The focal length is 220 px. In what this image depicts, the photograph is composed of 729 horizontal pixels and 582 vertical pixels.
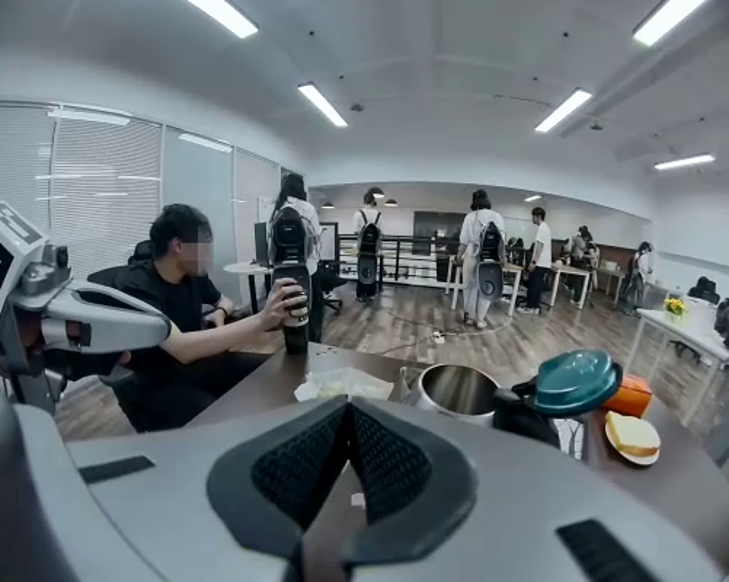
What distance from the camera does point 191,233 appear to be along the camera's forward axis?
525mm

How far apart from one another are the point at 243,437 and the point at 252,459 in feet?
0.035

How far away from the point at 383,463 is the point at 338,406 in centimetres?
3.3

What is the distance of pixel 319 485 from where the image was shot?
7.8cm

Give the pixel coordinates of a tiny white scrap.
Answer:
(358, 499)

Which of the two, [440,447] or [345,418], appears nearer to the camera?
[440,447]

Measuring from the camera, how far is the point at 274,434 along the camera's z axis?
0.063 m

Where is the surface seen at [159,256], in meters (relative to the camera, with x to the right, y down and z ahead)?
(-0.593, -0.104, 0.493)

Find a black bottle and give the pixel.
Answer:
(297, 338)

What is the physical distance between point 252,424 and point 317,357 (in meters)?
0.498

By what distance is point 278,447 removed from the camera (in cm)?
5.7

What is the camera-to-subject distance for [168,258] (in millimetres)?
506

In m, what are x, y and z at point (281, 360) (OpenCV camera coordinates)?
(-0.207, 0.172, 0.512)

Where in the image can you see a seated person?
(175,306)

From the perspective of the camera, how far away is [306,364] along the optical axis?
509mm

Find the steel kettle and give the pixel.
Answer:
(463,390)

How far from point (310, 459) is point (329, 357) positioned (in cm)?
49.2

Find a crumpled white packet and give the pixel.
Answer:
(344, 387)

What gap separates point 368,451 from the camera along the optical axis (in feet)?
0.282

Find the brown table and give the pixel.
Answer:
[256,387]

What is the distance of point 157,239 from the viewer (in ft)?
1.568
